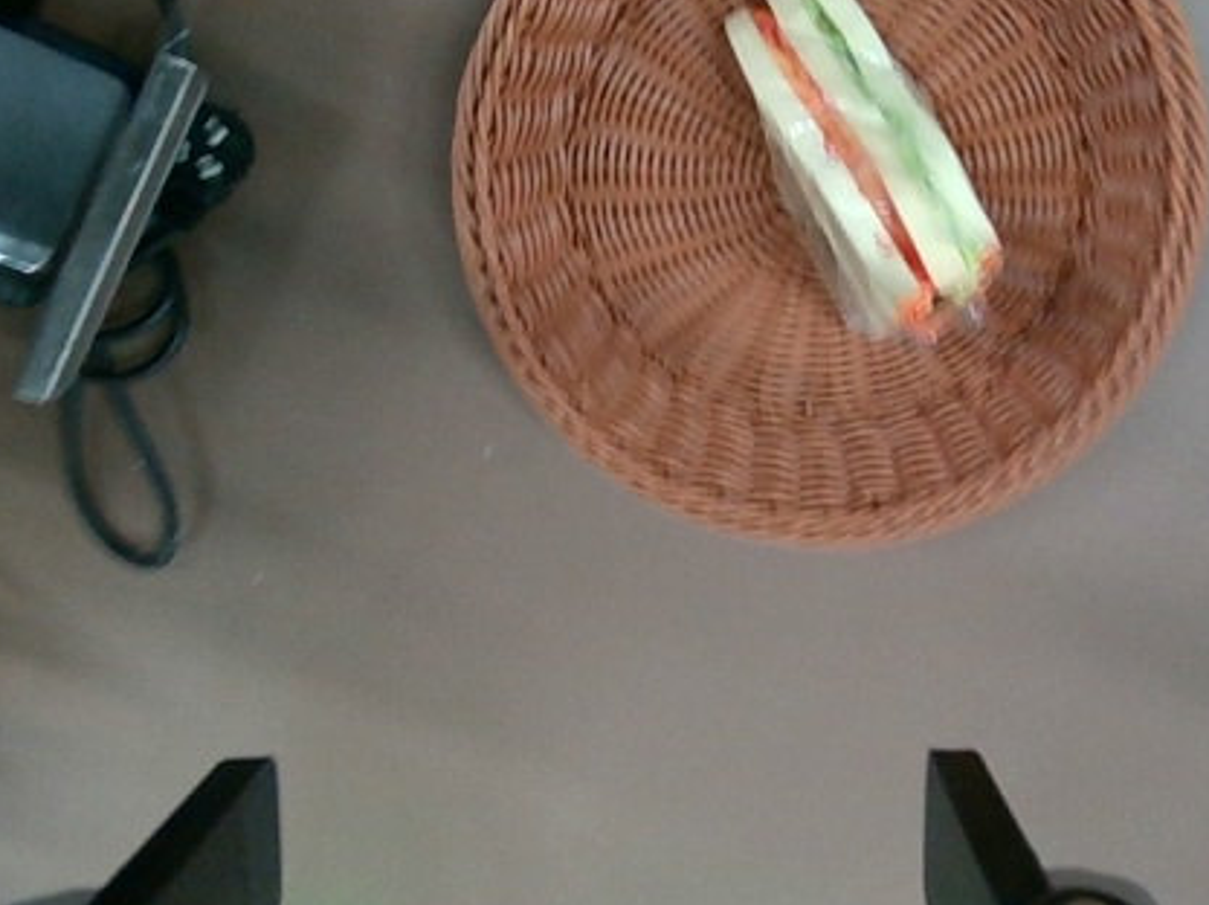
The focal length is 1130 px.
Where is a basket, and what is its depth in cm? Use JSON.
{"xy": [587, 265], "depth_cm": 49.1}
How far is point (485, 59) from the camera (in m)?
0.43
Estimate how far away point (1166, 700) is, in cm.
55.1
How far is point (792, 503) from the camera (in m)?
0.48
